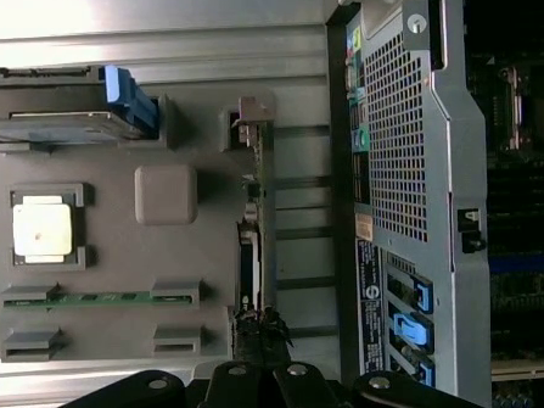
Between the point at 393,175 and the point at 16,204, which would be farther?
the point at 16,204

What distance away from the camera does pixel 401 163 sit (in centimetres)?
27.5

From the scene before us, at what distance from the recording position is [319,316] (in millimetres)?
387

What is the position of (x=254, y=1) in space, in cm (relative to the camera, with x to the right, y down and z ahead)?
(-1.3, -15.7, 36.7)

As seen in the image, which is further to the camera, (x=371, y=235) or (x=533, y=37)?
(x=533, y=37)

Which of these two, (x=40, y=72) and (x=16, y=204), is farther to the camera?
(x=16, y=204)

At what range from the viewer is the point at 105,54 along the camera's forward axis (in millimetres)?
358

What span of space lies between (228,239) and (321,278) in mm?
81

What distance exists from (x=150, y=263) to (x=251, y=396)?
28.5 cm

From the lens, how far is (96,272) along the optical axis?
0.361m

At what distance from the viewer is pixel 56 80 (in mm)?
209

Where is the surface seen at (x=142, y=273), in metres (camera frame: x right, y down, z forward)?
(-0.100, 0.054, 0.366)

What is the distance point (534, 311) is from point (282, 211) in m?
0.210

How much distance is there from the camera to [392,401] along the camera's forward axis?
0.098 m

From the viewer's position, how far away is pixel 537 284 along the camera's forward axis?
38.6 cm

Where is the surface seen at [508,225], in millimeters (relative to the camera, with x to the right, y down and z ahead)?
(180, 17, 379)

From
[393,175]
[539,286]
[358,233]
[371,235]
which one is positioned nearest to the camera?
[393,175]

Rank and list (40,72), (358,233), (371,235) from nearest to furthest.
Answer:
1. (40,72)
2. (371,235)
3. (358,233)

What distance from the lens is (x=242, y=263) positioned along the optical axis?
297mm

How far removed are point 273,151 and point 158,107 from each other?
0.321 ft

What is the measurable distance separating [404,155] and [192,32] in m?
0.196

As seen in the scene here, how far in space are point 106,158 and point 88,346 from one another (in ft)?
0.481

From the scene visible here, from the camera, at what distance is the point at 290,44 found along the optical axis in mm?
372
